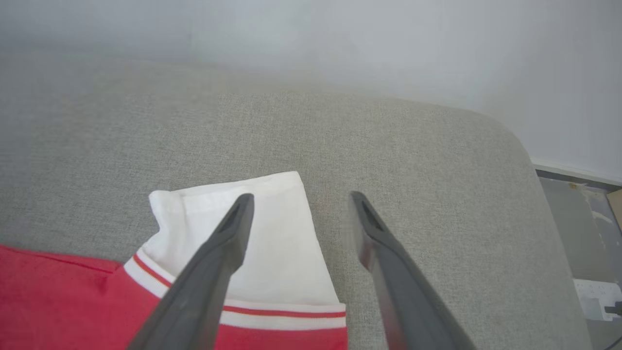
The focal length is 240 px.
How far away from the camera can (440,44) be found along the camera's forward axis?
1.274 ft

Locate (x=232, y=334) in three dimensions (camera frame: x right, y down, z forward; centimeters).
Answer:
(-5.2, 9.2, 15.3)

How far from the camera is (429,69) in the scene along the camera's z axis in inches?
16.94

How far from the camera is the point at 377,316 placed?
177 millimetres

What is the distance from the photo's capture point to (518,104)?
0.47m

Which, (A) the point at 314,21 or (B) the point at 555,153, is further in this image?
(B) the point at 555,153

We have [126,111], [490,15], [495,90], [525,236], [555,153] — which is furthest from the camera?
[555,153]

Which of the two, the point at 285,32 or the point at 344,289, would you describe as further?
the point at 285,32

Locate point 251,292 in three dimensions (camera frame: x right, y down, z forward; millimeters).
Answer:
(-42, 69, 165)

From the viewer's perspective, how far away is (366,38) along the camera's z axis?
0.39 m

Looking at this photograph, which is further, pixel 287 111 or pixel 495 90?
pixel 495 90

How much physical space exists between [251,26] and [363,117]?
0.28 meters

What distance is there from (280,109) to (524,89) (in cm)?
49.9

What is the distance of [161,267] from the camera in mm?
155

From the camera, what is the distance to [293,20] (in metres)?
0.38

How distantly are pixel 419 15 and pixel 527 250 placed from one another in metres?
0.35

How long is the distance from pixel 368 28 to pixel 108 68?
0.36 metres

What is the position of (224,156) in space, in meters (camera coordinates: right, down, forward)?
(-0.075, -0.032, 0.202)

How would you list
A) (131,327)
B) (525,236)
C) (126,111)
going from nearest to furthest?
(131,327) → (126,111) → (525,236)

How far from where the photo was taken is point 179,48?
17.17 inches

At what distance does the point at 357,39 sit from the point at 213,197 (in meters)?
0.37

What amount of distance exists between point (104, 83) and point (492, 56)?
55.2 centimetres

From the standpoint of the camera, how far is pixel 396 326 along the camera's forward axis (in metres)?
0.07
